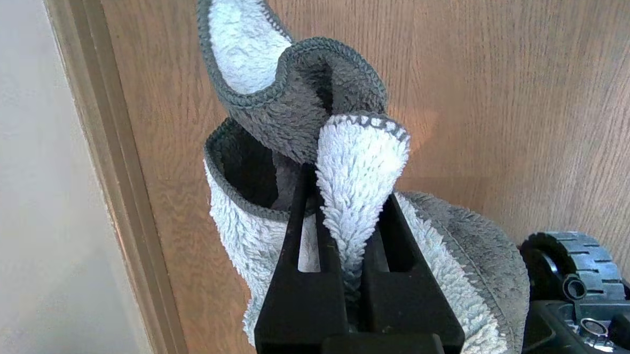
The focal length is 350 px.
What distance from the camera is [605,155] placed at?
486 mm

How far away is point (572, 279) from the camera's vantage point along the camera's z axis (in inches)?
14.93

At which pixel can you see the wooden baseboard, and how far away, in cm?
(123,189), 44.2 cm

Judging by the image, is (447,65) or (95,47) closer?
(95,47)

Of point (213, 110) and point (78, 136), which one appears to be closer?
point (78, 136)

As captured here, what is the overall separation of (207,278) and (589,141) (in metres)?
0.598

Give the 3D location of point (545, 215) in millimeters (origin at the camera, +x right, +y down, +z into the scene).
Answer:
(345, 58, 523)

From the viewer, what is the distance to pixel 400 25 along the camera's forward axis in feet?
1.386

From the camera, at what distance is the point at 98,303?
16.56 inches

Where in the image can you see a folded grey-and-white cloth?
(360, 162)

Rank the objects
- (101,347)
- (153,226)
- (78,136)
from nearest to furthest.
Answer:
1. (78,136)
2. (101,347)
3. (153,226)

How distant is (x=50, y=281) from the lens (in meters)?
0.347

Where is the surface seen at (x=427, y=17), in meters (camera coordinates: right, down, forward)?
(0.133, -0.189, 0.418)

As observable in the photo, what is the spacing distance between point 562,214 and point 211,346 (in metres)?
0.629

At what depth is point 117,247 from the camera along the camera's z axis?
1.486 ft

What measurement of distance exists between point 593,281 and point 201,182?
20.39 inches

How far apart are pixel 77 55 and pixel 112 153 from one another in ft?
0.374

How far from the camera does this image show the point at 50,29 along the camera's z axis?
0.343m

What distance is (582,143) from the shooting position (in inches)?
18.87
